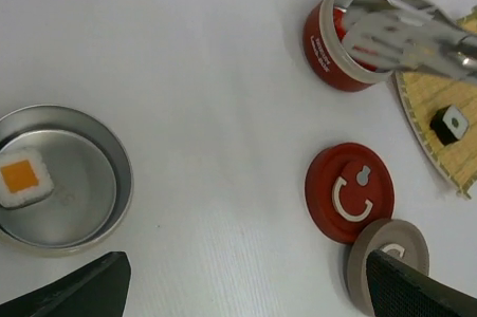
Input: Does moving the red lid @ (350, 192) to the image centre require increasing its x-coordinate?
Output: no
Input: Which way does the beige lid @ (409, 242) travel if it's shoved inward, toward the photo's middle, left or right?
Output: left
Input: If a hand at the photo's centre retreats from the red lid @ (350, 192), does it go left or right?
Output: left
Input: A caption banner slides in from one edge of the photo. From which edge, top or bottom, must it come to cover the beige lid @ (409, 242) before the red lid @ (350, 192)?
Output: bottom
